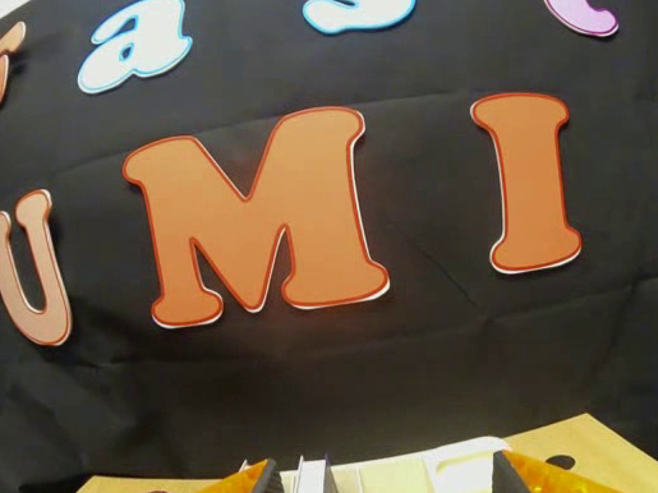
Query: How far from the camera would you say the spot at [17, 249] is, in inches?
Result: The depth is 25 inches.
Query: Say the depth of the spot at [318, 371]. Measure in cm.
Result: Depth: 62 centimetres.
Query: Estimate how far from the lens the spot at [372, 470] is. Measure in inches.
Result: Roughly 17 inches.
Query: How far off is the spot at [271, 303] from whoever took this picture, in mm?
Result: 597 millimetres, roughly.
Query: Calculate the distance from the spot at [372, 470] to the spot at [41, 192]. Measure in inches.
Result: Just about 29 inches.
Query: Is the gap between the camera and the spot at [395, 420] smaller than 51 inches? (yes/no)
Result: yes
